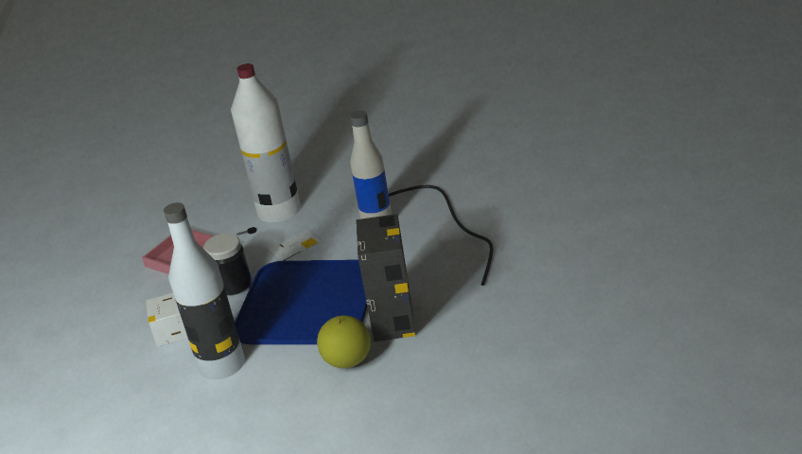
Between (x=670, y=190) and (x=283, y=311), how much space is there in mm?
750

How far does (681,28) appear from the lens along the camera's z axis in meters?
2.403

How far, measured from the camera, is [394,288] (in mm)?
1521

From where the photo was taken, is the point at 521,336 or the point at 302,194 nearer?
the point at 521,336

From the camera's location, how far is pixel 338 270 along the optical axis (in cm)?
174.7

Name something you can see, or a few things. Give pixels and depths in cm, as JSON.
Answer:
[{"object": "tray", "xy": [299, 301], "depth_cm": 168.9}, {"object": "jar", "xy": [230, 262], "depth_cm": 168.9}]

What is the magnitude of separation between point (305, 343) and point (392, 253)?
23.2cm

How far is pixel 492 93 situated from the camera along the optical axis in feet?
7.376

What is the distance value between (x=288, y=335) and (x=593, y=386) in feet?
1.651

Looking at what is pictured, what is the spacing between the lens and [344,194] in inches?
77.38

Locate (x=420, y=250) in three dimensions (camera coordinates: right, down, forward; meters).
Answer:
(0.035, 0.042, 1.773)

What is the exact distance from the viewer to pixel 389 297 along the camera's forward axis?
1531 millimetres

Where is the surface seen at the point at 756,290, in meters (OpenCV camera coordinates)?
(0.566, 0.102, 1.563)

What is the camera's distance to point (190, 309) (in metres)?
1.474

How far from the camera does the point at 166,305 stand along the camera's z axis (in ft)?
5.382

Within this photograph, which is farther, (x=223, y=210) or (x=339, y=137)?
(x=339, y=137)

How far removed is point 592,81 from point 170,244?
1012mm

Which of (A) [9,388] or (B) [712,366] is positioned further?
(A) [9,388]
